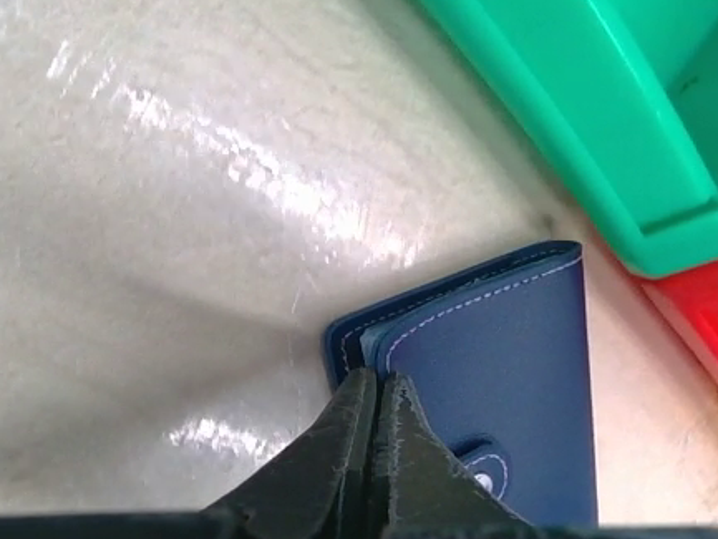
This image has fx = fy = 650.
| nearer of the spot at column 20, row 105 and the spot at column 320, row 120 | The spot at column 20, row 105 |
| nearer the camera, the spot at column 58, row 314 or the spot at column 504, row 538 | The spot at column 504, row 538 |
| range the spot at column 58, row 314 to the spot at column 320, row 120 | 6.9 cm |
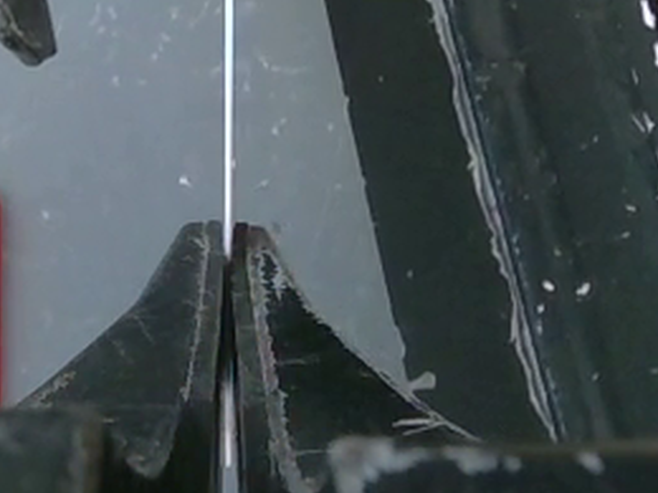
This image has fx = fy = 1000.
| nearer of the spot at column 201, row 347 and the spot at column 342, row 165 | The spot at column 201, row 347 |
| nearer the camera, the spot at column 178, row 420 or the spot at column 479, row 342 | The spot at column 178, row 420 |
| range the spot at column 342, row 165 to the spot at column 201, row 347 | 25.2 cm |
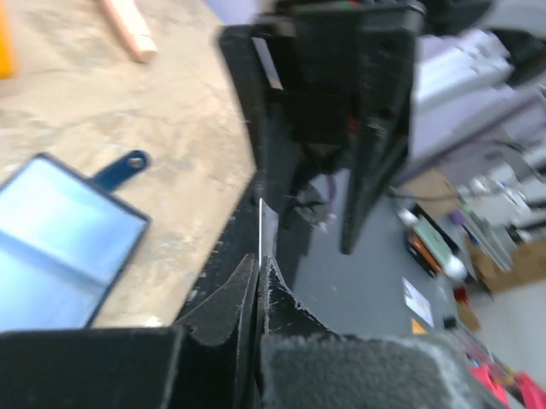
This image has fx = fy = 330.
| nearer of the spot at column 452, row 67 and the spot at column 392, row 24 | The spot at column 392, row 24 |
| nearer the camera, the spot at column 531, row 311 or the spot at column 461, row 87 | The spot at column 461, row 87 |
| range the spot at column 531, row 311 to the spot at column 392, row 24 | 294.7 cm |
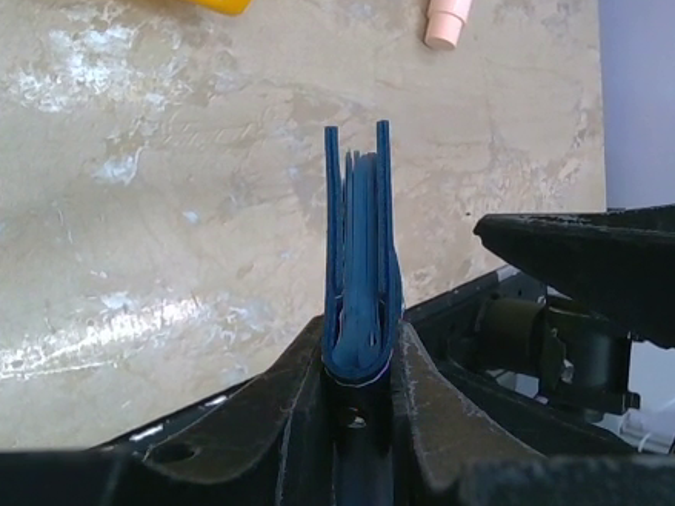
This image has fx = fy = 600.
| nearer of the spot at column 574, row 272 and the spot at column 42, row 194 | The spot at column 574, row 272 |
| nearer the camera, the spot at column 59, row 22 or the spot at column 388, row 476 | The spot at column 388, row 476 |
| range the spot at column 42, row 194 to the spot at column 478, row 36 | 36.9 cm |
